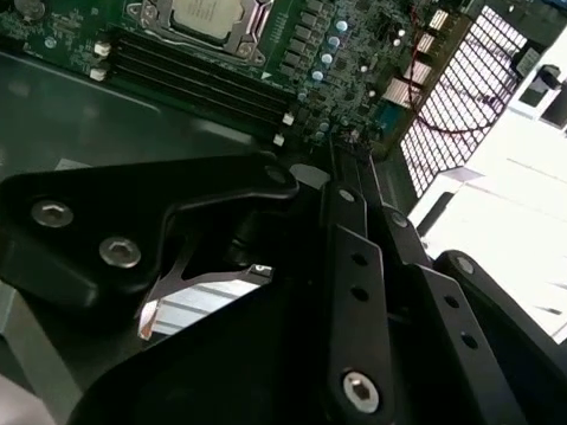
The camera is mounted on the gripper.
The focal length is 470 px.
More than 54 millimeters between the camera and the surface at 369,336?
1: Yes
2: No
1

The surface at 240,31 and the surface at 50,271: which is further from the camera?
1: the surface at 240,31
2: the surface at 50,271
1

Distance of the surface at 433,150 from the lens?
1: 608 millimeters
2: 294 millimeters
2

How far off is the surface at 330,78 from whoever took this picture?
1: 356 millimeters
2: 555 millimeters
1

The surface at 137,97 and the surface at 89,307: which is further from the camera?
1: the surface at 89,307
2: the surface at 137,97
2

